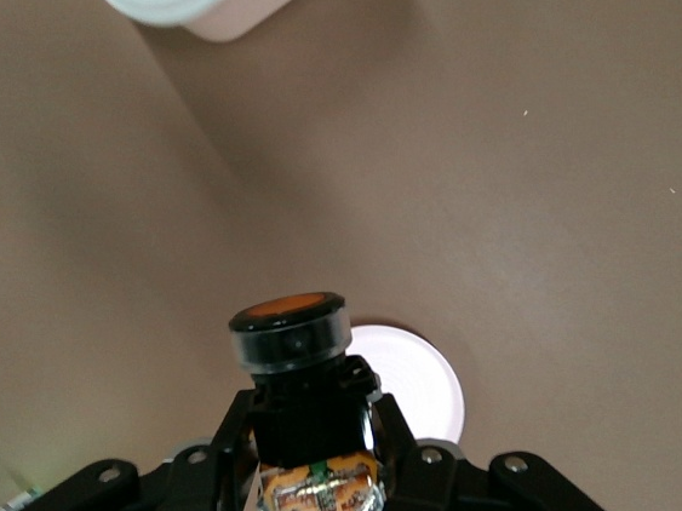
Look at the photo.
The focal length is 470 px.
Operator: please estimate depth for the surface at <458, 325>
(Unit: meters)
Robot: 0.498
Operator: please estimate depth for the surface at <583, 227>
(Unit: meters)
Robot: 0.473
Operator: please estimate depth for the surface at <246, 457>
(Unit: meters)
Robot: 0.137
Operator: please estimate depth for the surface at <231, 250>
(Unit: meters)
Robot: 0.511
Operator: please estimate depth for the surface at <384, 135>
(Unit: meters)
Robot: 0.481
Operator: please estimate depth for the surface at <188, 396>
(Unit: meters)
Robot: 0.535
